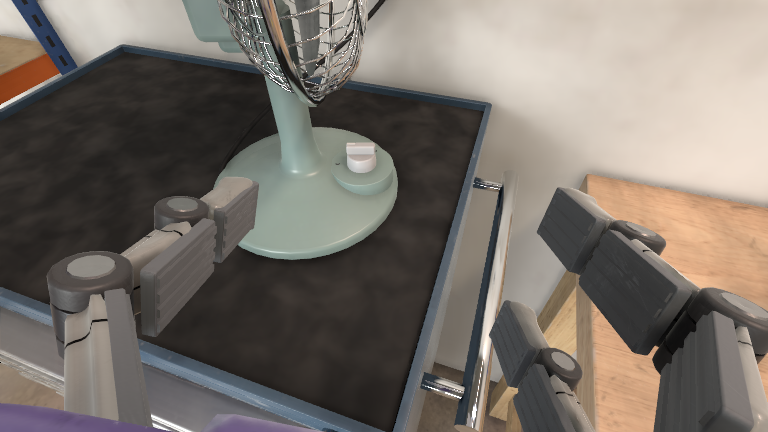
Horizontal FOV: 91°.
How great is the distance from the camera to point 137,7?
2.076ft

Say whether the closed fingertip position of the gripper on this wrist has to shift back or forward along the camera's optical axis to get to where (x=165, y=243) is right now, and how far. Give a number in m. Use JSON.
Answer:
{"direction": "back", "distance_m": 0.049}

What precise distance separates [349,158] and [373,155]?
2.6 cm

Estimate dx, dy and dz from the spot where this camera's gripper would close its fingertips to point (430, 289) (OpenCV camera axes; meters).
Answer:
(0.040, 0.056, 0.203)

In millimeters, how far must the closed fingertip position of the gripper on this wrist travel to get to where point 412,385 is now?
179

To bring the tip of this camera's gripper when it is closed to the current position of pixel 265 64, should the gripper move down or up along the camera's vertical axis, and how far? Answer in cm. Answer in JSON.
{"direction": "up", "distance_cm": 14.0}

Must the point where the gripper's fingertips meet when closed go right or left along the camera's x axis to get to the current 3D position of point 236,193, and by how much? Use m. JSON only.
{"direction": "left", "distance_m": 0.054}

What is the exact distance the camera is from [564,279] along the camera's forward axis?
2.254ft

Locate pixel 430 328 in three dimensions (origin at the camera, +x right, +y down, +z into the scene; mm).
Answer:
(39, 93, 313)

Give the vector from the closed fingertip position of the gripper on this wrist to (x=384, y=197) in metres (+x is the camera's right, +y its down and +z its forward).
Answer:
(-0.002, -0.032, 0.261)

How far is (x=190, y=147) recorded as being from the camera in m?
0.499

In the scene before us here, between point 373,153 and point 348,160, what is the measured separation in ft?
0.091

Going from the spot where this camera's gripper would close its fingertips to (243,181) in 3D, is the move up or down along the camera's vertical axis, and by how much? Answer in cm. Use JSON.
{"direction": "up", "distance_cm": 2.5}

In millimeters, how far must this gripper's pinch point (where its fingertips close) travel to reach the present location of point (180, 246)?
74

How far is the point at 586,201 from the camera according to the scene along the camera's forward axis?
129 millimetres

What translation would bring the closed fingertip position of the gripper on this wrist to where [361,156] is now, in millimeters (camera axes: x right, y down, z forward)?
(-27, -75, 253)

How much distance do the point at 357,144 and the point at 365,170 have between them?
2.9cm

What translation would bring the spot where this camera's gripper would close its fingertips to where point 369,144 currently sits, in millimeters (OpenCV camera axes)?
(-18, -87, 249)

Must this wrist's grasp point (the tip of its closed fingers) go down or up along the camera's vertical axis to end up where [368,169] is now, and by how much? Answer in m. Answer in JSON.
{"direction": "up", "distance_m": 0.062}

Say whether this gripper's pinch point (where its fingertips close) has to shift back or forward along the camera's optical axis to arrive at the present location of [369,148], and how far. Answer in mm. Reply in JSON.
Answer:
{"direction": "forward", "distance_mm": 248}
